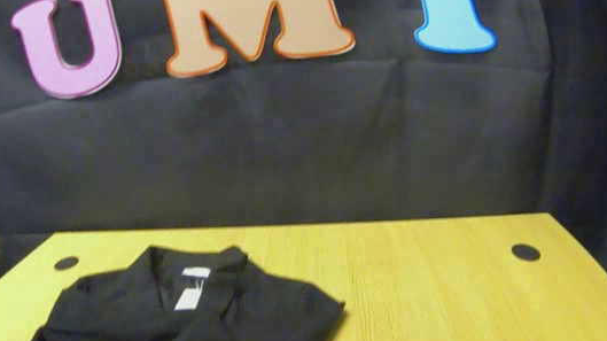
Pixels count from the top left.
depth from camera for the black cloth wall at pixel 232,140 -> Approximately 728 mm.
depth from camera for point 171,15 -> Approximately 649 mm.
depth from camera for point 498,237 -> Approximately 623 mm.
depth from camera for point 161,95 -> Approximately 702 mm.
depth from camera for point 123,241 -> Approximately 690 mm.
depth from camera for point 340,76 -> Approximately 685 mm.
